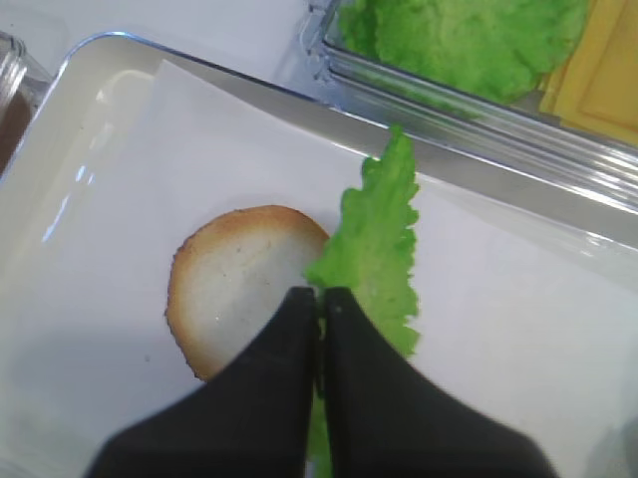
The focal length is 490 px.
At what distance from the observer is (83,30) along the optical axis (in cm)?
31.1

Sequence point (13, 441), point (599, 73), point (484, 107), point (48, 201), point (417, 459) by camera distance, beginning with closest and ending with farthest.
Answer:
1. point (417, 459)
2. point (484, 107)
3. point (599, 73)
4. point (13, 441)
5. point (48, 201)

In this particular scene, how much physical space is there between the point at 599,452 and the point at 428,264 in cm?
11.6

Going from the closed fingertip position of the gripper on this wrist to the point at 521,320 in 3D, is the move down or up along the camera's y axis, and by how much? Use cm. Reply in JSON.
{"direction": "down", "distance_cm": 2.3}

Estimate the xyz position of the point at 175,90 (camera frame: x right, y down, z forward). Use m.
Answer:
(-0.084, -0.077, 0.282)

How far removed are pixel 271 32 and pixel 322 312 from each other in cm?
22.9

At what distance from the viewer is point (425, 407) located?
66 mm

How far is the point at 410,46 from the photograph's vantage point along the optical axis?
232 millimetres

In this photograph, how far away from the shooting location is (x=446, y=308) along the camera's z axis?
248mm

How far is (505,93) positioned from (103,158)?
22.5 centimetres

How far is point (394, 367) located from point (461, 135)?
0.575 feet

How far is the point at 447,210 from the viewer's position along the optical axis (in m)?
0.257

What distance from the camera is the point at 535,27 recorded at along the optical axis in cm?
23.9

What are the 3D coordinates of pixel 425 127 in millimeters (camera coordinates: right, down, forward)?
(51, -47, 240)

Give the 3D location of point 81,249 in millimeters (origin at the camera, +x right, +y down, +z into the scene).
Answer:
(-136, 14, 278)

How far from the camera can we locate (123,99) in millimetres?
296

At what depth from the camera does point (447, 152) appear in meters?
0.243

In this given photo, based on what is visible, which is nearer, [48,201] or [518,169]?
[518,169]

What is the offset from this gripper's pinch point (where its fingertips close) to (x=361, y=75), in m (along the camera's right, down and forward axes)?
(0.018, -0.092, 0.097)

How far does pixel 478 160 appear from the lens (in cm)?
23.8

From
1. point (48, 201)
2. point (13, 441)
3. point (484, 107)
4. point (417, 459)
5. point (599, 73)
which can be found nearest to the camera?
point (417, 459)

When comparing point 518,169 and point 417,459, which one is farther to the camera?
point 518,169

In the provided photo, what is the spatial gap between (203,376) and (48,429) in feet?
0.319

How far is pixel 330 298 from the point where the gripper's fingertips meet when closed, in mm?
15

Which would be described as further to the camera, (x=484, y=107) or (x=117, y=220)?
(x=117, y=220)

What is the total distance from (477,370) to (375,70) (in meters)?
0.152

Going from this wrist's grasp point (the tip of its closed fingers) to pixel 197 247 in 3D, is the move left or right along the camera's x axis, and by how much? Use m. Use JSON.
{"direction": "left", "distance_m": 0.063}
